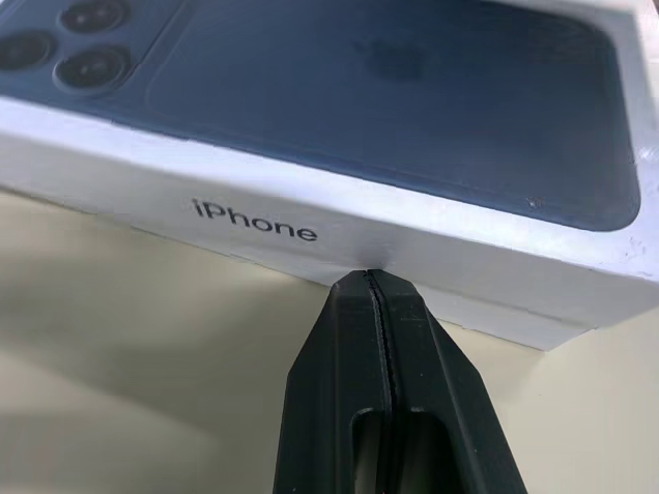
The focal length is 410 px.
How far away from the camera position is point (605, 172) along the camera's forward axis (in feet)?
0.288

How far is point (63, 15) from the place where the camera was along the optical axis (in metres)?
0.106

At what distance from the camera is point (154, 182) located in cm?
8.7

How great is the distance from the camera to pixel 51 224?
0.118 meters

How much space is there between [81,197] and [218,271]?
39 mm

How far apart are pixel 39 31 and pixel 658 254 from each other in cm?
14.8

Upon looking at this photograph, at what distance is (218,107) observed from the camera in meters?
0.091

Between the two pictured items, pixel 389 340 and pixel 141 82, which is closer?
pixel 389 340

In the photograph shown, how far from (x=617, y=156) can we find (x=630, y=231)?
0.021m

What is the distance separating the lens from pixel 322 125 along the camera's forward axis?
0.090 m

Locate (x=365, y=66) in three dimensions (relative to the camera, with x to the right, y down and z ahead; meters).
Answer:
(0.009, -0.045, 0.101)

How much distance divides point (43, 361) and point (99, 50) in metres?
0.079

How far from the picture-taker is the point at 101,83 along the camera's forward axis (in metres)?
0.093

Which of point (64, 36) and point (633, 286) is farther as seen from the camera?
point (64, 36)

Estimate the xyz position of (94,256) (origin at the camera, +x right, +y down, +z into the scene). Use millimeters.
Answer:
(-67, 3, 115)

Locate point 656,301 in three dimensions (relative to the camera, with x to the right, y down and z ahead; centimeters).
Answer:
(6.3, 1.1, 7.8)

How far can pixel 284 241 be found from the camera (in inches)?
3.76

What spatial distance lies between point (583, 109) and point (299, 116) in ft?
0.227

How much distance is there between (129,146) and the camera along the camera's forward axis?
0.276ft

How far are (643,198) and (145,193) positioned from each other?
0.351 ft

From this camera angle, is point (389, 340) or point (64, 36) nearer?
point (389, 340)
